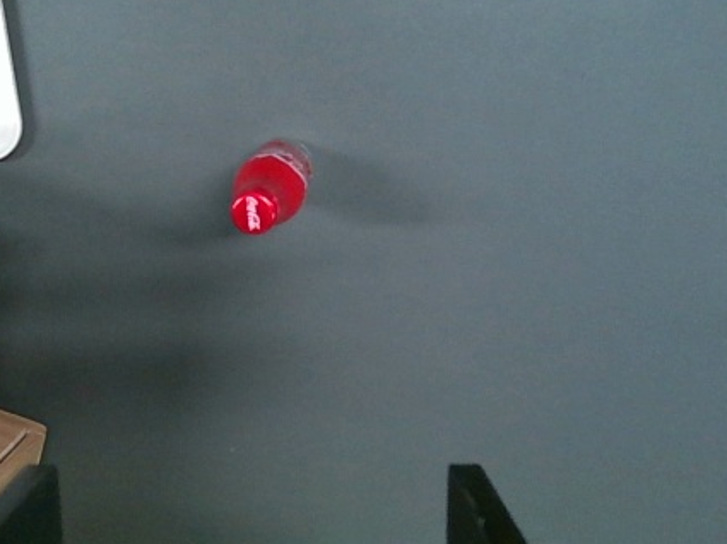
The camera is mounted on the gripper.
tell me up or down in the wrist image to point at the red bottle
up
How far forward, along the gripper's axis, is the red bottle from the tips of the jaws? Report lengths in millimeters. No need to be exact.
~293 mm
